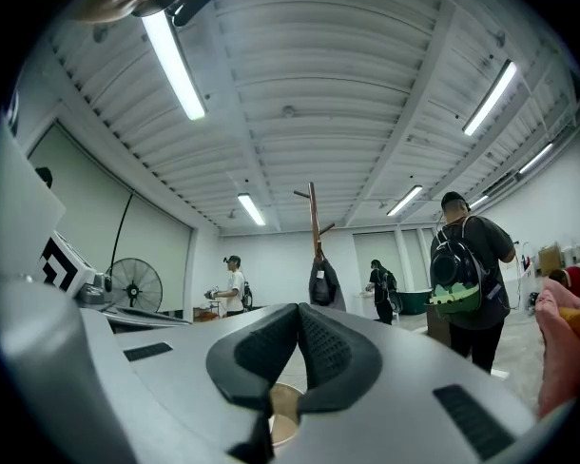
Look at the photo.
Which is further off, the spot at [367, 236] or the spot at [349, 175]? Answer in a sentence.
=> That's the spot at [367, 236].
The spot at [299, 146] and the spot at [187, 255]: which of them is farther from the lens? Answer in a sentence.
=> I'd go with the spot at [187, 255].
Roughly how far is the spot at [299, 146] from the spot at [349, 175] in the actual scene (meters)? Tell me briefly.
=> approx 1.26 meters
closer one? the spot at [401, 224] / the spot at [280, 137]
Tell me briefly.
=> Looks like the spot at [280, 137].
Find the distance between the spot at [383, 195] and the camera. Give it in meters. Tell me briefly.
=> Around 3.34 meters.
